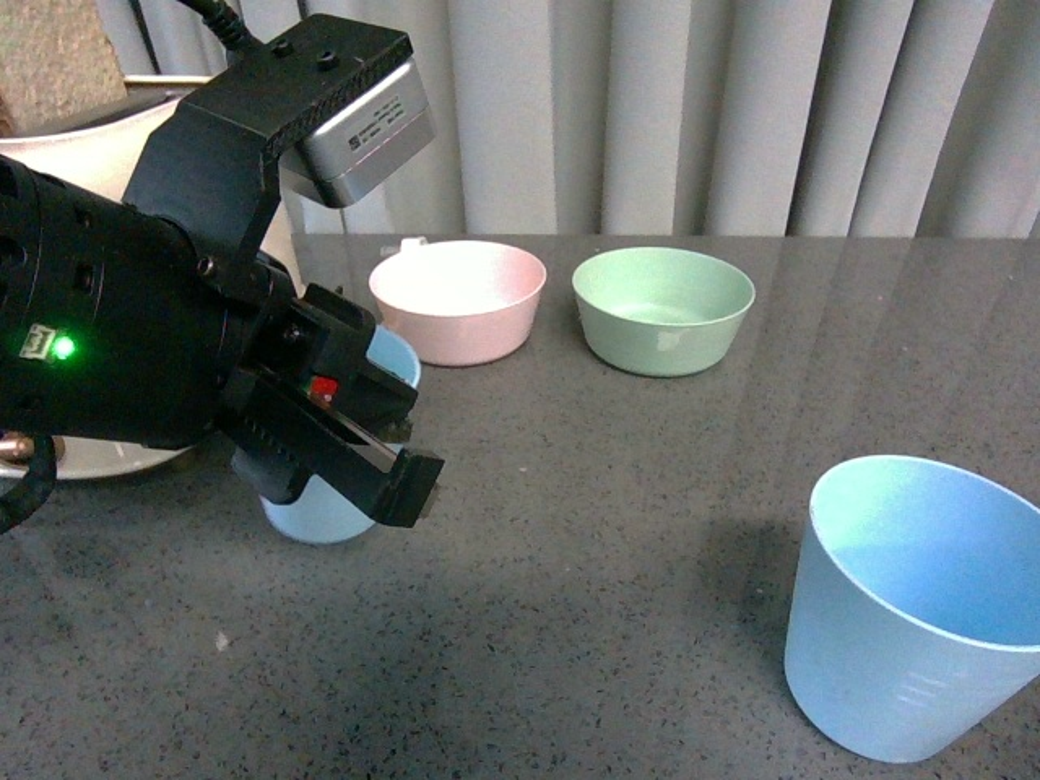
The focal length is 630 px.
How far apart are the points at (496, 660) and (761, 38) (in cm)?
53.3
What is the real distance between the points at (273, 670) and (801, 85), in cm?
58.6
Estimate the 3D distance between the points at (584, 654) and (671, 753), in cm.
4.6
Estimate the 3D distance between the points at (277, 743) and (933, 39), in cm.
64.0
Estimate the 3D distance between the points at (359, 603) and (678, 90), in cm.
50.7
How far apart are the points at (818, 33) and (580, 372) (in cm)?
36.6
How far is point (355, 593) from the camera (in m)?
0.274
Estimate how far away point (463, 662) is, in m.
0.247
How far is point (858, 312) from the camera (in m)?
0.491
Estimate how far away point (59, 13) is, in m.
0.337
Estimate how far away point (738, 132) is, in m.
0.567
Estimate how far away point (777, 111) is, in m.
0.535
